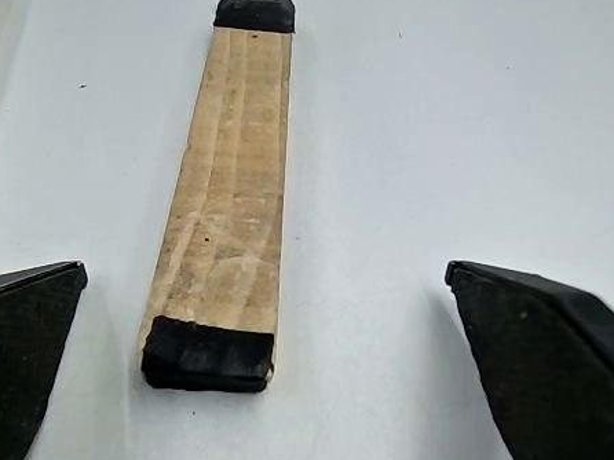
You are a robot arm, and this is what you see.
- Where along the depth axis is the spot at [130, 229], counting from the camera? Don't use digits.
- Four inches.
- Please determine how far apart the spot at [320, 247] and the crossbar located at [226, 183] are. Don't use digits.
- One inch.
- Roughly how far is the spot at [464, 258] from the spot at [130, 229] in the actual scene? Don't use digits.
- Four inches.
- Would you say the spot at [320, 247] sits under 8 inches away from the camera?
- Yes.
